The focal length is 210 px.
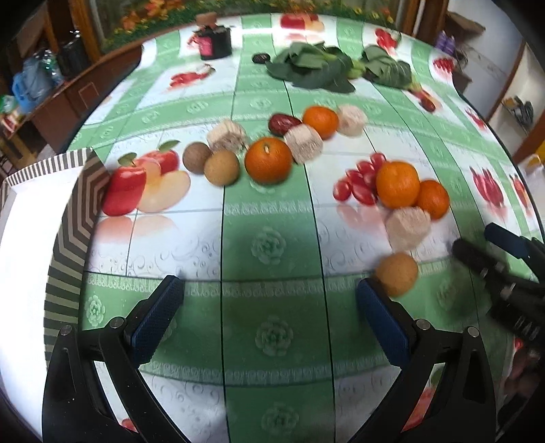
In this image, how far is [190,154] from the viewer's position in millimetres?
133

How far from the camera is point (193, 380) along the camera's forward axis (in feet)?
0.283

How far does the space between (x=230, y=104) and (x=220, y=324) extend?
198mm

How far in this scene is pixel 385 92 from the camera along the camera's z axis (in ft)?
0.738

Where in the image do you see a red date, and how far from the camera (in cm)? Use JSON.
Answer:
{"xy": [283, 123], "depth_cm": 15.3}

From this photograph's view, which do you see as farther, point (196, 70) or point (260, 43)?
point (260, 43)

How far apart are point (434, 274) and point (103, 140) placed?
1.153ft

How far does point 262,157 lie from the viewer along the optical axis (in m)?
0.121

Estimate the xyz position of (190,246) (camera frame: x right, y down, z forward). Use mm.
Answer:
(-49, 14, 123)

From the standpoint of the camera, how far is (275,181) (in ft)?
0.441

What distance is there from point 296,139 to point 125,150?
0.167 meters

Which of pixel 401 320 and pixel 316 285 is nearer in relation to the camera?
pixel 401 320

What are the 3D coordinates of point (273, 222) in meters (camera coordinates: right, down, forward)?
(0.002, -0.001, 0.131)

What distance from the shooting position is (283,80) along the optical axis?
0.218m

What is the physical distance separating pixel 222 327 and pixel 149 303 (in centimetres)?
4.2

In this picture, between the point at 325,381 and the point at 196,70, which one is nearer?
the point at 325,381

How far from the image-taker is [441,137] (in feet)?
0.611

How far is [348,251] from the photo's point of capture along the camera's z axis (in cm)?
12.2
